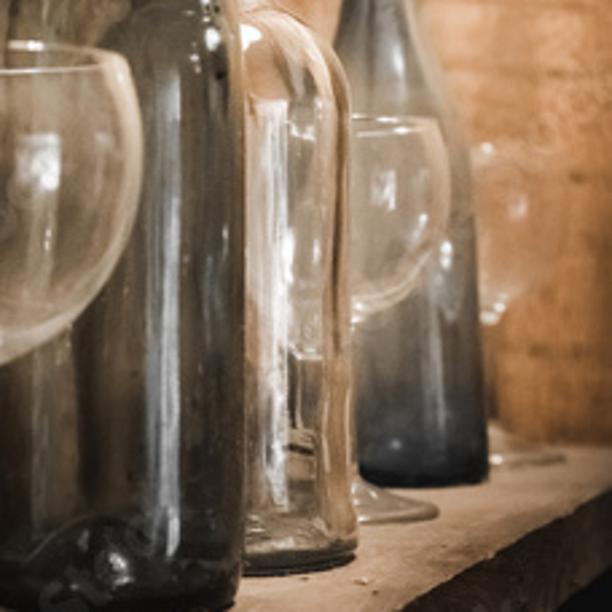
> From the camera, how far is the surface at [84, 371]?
615 mm
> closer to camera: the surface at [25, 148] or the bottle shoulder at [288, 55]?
The surface at [25, 148]
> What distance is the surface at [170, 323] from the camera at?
618 mm
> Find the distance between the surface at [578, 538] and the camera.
764 mm
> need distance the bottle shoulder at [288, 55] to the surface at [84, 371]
132 mm
